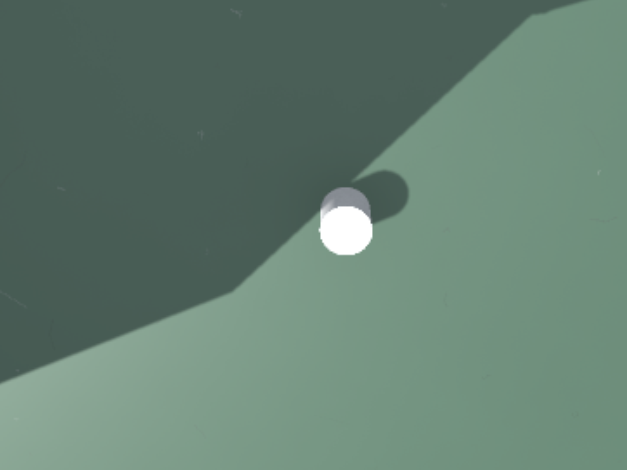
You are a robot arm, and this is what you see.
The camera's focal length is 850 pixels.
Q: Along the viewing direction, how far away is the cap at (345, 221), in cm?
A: 23.7 cm
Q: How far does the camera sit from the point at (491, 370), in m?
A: 0.273 m
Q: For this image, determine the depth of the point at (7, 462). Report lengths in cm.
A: 29.0 cm
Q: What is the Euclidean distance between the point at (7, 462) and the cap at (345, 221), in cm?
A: 14.9 cm
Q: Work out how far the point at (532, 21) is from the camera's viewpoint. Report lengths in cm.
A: 23.1 cm
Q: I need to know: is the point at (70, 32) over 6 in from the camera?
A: yes
